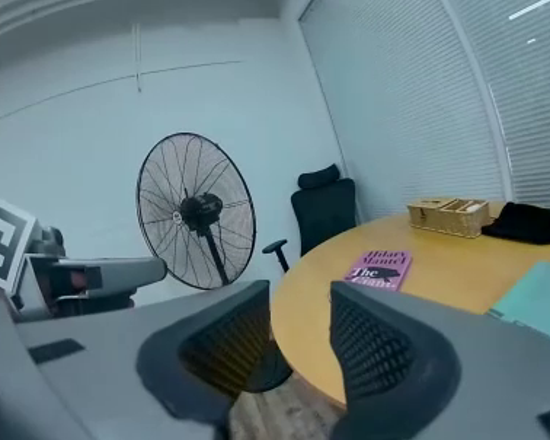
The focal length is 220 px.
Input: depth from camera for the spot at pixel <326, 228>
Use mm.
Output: The estimated depth of the spot at pixel <326, 228> from the camera is 1532 millimeters.
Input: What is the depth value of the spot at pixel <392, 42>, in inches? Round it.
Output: In this image, the depth of the spot at pixel <392, 42> is roughly 31 inches.
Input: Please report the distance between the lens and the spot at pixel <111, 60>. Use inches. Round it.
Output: The spot at pixel <111, 60> has a depth from the camera of 47 inches.
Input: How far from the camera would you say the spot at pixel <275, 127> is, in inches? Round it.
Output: Along the camera's viewing axis, the spot at pixel <275, 127> is 62 inches out.
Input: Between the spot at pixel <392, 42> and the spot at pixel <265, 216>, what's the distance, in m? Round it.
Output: As the crow flies, the spot at pixel <392, 42> to the spot at pixel <265, 216> is 1.37 meters.
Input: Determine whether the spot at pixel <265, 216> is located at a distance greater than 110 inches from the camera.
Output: Nope
